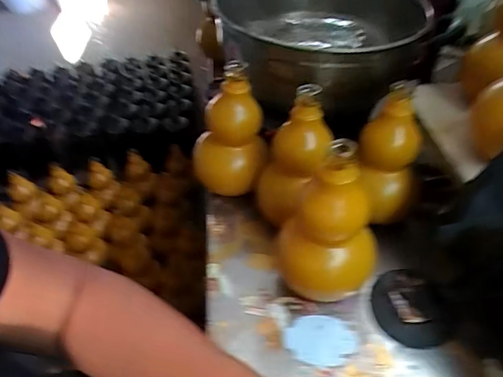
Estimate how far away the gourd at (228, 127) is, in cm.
55.1
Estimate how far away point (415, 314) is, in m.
0.450
